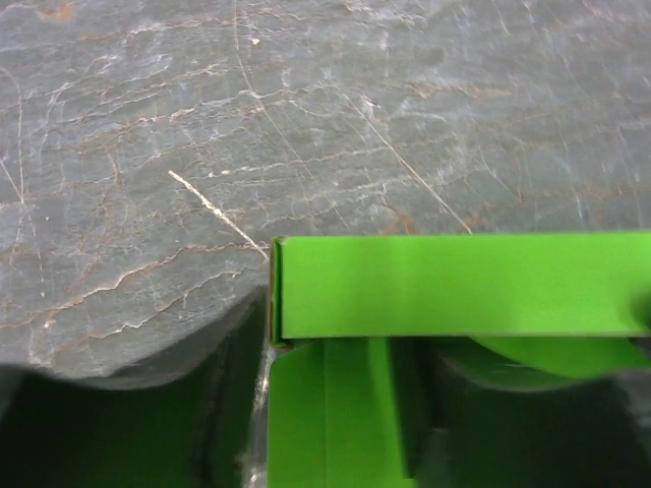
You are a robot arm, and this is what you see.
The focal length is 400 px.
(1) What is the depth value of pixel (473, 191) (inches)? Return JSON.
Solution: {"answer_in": 7.1}
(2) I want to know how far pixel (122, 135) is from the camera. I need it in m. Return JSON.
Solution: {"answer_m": 0.202}
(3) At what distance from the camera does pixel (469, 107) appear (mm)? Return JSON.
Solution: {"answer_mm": 192}
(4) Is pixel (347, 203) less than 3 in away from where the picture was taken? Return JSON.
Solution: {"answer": false}
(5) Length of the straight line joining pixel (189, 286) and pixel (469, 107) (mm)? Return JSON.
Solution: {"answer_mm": 156}
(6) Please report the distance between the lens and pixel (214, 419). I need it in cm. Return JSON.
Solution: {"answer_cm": 8.3}
